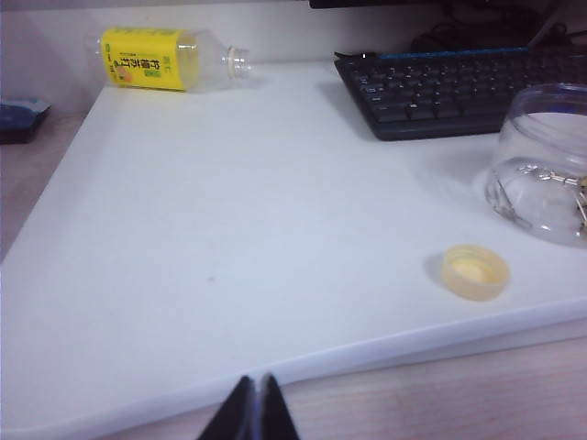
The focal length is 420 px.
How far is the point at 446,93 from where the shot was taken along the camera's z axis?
0.396 metres

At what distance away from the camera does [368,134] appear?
1.266ft

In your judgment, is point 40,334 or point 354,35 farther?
point 354,35

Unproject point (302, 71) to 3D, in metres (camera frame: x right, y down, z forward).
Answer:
(0.001, -0.189, 0.528)

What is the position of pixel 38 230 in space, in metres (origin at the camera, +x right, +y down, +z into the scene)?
(-0.167, 0.006, 0.266)

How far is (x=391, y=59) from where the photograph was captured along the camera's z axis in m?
0.454

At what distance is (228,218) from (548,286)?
0.196 meters

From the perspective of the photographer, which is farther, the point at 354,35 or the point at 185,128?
the point at 354,35

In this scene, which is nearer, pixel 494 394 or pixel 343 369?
pixel 343 369

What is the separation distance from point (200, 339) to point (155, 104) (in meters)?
0.317

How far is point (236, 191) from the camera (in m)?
0.307

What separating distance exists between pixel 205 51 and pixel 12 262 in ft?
0.965

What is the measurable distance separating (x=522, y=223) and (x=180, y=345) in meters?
0.224

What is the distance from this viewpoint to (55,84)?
20.83 inches

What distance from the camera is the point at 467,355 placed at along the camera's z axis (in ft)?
0.836

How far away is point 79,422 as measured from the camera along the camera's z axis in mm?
171

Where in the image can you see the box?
(546,165)

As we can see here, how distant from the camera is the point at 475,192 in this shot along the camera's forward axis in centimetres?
30.7
